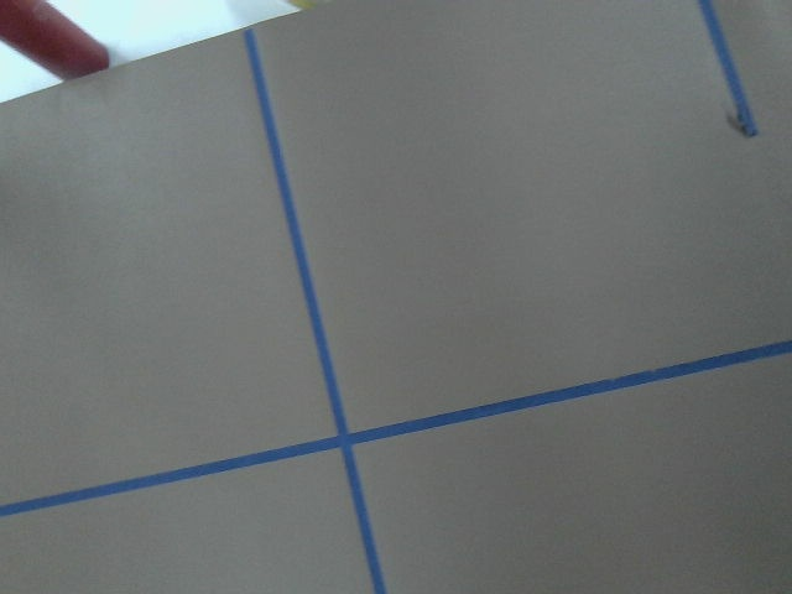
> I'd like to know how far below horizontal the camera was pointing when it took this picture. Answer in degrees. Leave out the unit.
82
